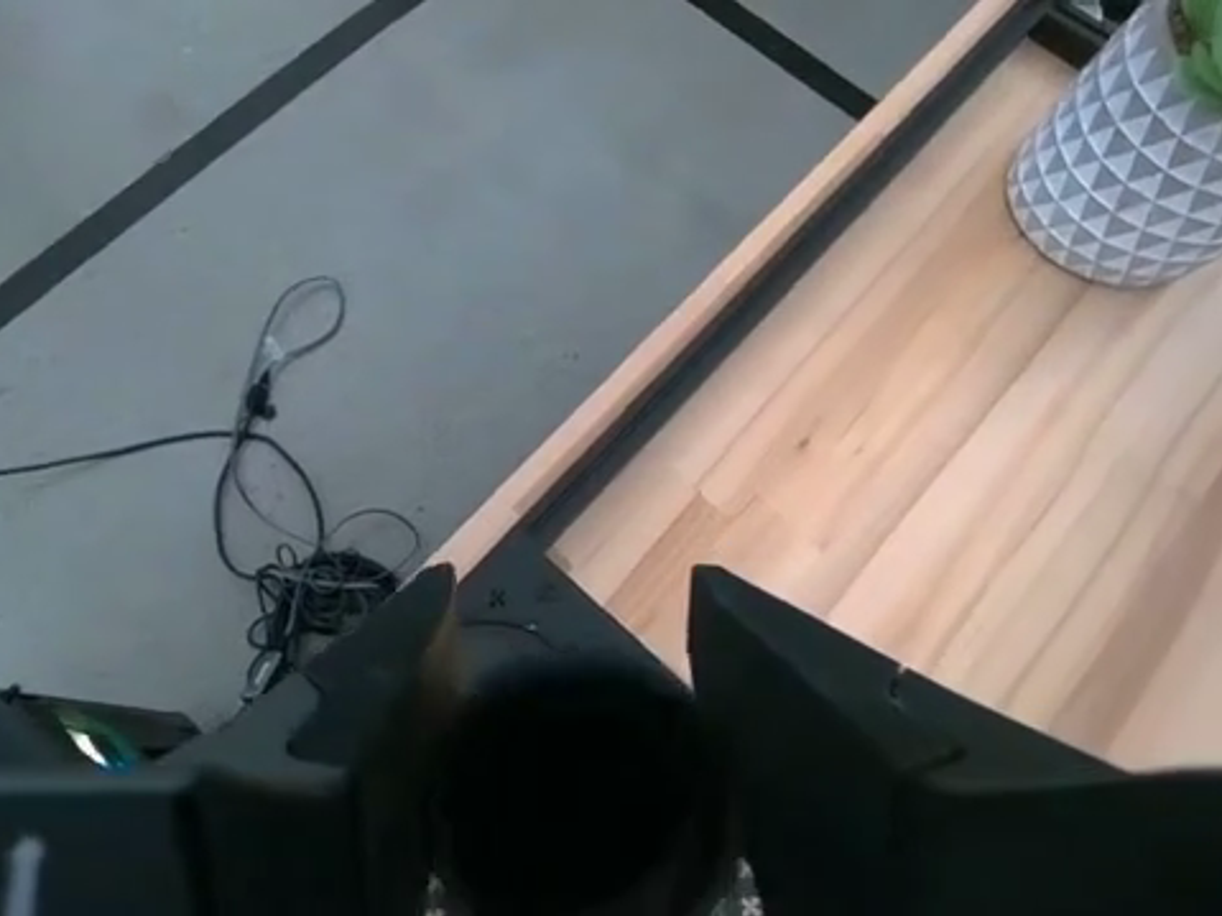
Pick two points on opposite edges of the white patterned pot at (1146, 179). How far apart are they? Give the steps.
True size ≈ 11.3 cm
Edge pixels: (1058, 262), (1221, 107)
Size in the image = √((1221 − 1058)² + (262 − 107)²) = 225 px
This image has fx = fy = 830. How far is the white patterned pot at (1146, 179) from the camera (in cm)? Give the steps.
Depth = focal length × true size / size in the image = 830 × 11.3 / 225 = 41.7 cm
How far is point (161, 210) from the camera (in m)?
1.477
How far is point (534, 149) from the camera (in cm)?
154.7
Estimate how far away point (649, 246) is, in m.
1.486
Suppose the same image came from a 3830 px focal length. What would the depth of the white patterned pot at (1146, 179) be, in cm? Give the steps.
Depth = focal length × true size / size in the image = 3830 × 11.3 / 225 = 192.4 cm
